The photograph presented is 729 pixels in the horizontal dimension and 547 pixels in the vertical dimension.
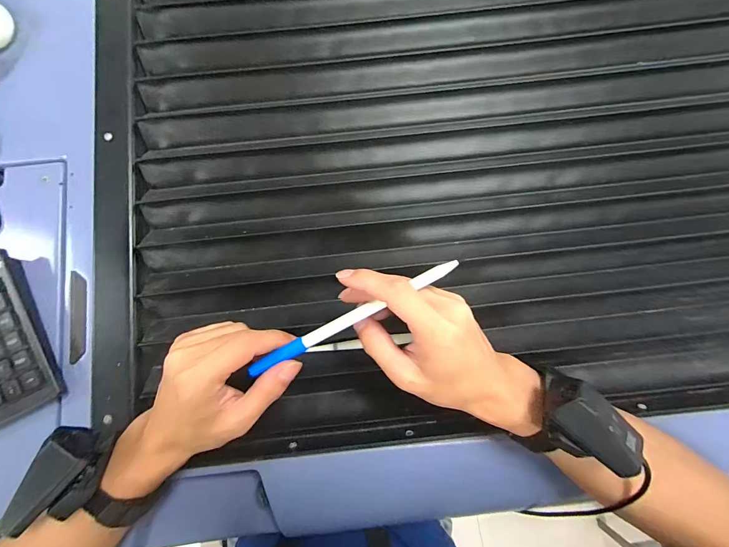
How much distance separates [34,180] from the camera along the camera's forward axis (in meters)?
0.344

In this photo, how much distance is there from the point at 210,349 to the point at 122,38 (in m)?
0.371

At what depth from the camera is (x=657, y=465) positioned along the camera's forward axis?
281 mm

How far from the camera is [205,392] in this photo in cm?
22.7

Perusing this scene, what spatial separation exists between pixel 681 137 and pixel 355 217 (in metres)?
0.347

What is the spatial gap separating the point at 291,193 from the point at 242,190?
52mm

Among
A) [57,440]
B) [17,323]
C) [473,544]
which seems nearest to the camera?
[57,440]

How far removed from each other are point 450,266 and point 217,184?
26.0 cm

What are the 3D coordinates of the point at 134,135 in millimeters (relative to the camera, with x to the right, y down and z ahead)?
(-241, -144, 359)

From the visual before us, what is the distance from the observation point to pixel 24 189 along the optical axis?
34.2cm

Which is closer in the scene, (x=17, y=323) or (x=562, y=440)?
(x=562, y=440)

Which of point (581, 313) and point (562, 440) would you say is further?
point (581, 313)

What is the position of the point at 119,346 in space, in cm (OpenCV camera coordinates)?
(-22.9, 6.8, 31.9)

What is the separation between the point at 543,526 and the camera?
1078mm

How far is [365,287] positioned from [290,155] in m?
0.210

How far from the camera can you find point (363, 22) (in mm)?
393

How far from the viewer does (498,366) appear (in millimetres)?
269

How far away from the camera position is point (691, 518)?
264 millimetres

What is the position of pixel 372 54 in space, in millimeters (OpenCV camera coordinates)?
(9, -242, 387)

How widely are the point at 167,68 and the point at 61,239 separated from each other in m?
0.212

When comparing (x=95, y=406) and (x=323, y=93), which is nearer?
(x=95, y=406)

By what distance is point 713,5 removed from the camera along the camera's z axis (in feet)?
1.262

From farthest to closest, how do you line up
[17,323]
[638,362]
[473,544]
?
[473,544] → [638,362] → [17,323]
